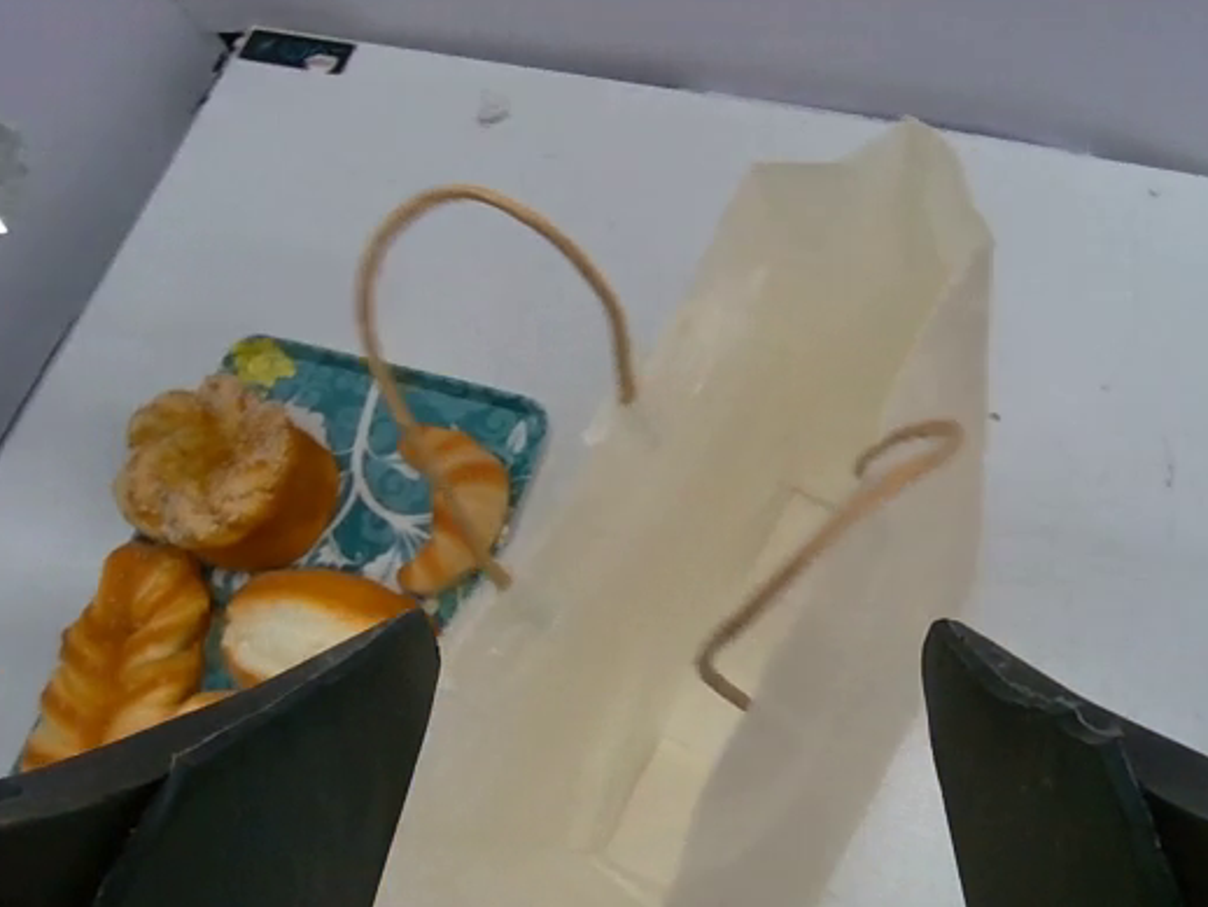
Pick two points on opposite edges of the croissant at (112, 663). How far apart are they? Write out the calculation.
Actual size ~ 9.2 cm
Edges: (60, 644), (189, 692)
Size in the image = sqrt((189 - 60)**2 + (692 - 644)**2) = 138 px
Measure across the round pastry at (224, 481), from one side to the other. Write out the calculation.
Actual size ~ 10.4 cm
Edges: (193, 551), (261, 400)
Size in the image = sqrt((261 - 193)**2 + (551 - 400)**2) = 166 px
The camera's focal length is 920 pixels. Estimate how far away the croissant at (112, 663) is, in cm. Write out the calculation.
Depth = focal length * actual size / size in the image = 920 * 9.2 / 138 = 61.3 cm
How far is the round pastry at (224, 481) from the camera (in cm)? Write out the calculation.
Depth = focal length * actual size / size in the image = 920 * 10.4 / 166 = 57.6 cm
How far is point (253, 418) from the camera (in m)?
0.58
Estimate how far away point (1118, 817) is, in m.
0.08
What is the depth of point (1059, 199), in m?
0.64
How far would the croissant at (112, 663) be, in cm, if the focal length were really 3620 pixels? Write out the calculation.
Depth = focal length * actual size / size in the image = 3620 * 9.2 / 138 = 241.3 cm
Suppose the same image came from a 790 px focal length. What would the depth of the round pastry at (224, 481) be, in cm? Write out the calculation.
Depth = focal length * actual size / size in the image = 790 * 10.4 / 166 = 49.5 cm
